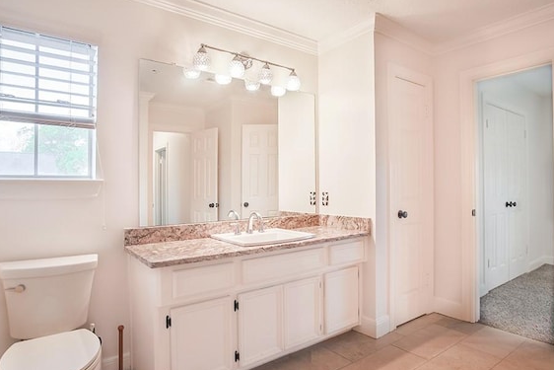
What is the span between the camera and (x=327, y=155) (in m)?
2.93

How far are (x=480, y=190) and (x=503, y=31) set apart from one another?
1.29 metres

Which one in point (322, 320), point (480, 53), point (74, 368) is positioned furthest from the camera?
point (480, 53)

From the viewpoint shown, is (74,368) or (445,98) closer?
(74,368)

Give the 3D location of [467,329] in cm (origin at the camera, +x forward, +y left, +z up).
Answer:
(267, -153, -115)

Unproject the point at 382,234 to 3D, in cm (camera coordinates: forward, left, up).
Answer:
(262, -83, -38)

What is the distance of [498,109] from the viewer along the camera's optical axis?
3612mm

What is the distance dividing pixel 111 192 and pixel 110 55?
82 centimetres

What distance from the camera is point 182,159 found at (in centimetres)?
227

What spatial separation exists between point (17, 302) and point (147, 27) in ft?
5.61

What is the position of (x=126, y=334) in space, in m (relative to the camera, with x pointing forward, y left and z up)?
(2.06, 0.92, -0.91)

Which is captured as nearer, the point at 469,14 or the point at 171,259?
the point at 171,259

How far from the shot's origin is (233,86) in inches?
101

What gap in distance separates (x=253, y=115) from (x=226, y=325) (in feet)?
5.12

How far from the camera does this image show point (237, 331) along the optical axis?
1.94 meters

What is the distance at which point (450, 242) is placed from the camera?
2952 millimetres

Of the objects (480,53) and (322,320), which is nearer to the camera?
(322,320)

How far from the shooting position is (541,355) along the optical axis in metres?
2.22

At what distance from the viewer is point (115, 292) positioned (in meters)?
2.04

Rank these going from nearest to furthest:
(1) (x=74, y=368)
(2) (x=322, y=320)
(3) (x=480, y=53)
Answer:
(1) (x=74, y=368)
(2) (x=322, y=320)
(3) (x=480, y=53)

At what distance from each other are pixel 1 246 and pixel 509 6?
11.4 feet

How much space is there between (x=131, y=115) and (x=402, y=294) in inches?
96.1

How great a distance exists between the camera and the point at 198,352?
1.80m
